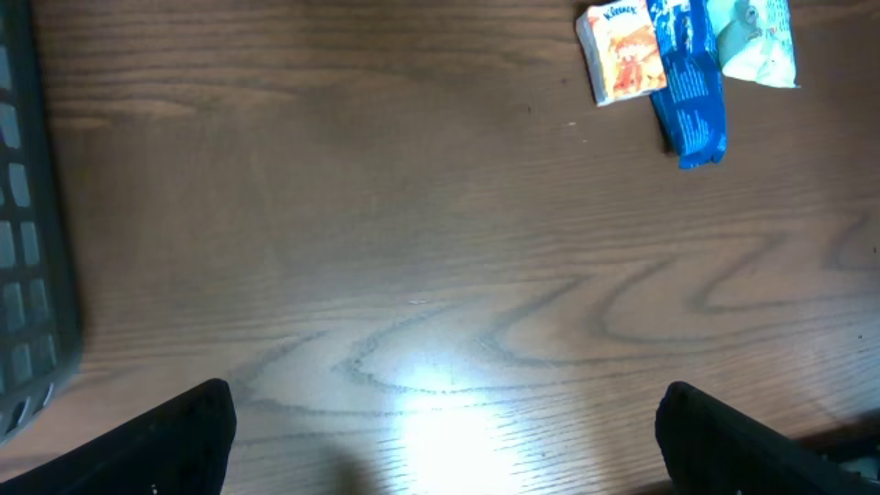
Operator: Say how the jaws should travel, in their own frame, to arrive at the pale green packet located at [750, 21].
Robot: right by 10.1 inches / up by 3.2 inches / forward by 13.6 inches
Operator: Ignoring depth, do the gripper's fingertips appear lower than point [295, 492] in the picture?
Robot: no
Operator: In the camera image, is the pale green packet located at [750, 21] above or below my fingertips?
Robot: above
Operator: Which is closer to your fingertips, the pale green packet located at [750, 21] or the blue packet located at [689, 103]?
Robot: blue packet
